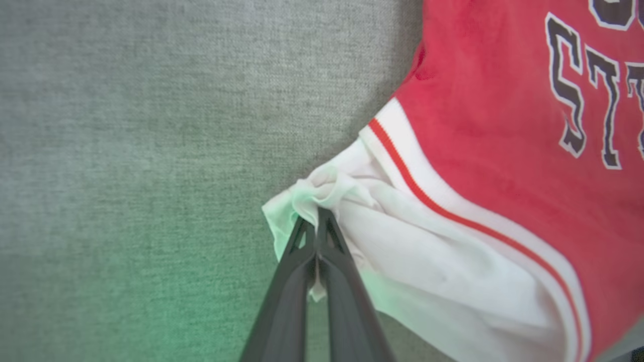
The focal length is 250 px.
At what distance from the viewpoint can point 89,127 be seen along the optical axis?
3.40 inches

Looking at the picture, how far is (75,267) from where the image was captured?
0.086 m

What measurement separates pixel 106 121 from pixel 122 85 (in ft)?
0.048

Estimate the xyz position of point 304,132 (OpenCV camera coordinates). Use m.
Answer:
(-0.007, -0.018, 0.105)

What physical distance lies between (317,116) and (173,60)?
59mm

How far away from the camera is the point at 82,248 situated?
87 mm

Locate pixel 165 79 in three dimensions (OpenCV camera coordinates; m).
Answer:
(-0.059, -0.036, 0.092)

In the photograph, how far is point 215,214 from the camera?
10.0 centimetres

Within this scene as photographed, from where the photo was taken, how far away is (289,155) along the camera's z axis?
4.10 inches

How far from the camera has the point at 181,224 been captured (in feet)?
0.316

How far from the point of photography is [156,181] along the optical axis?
93 mm

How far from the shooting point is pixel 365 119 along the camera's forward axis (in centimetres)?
10.9

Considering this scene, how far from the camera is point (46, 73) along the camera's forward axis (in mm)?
83

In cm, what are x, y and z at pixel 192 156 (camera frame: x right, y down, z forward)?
(-5.0, -0.7, 9.7)

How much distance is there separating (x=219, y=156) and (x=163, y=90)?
0.104 feet

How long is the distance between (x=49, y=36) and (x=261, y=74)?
77 millimetres

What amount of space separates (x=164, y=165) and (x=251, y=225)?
4.0 cm

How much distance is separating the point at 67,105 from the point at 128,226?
4.9 centimetres
